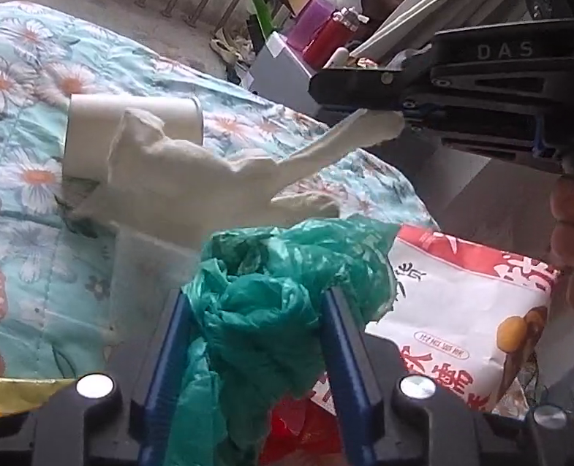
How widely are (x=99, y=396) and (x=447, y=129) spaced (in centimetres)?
18.3

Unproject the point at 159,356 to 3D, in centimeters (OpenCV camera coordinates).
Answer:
(-2.8, 2.8, 9.5)

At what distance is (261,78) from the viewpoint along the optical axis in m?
1.263

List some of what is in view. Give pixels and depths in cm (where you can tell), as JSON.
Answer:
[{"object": "tissue", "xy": [190, 172]}, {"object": "scrunched green plastic bag", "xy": [248, 325], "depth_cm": 12.0}]

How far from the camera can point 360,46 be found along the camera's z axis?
1.429 meters

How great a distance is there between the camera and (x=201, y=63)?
1.815 m

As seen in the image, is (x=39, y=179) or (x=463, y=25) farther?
(x=463, y=25)

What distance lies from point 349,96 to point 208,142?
0.199 meters

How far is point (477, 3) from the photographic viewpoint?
1.312 metres

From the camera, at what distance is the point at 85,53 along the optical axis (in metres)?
0.354

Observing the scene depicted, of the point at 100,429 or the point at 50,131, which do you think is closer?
the point at 100,429

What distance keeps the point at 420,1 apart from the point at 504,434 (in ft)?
5.084

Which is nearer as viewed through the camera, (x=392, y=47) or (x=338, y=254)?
(x=338, y=254)

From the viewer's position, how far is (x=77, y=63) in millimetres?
336

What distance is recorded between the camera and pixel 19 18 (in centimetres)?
32.7

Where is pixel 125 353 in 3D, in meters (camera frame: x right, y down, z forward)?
(-0.036, 0.028, 0.095)

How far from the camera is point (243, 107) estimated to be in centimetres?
45.1

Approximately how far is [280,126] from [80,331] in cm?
32.3
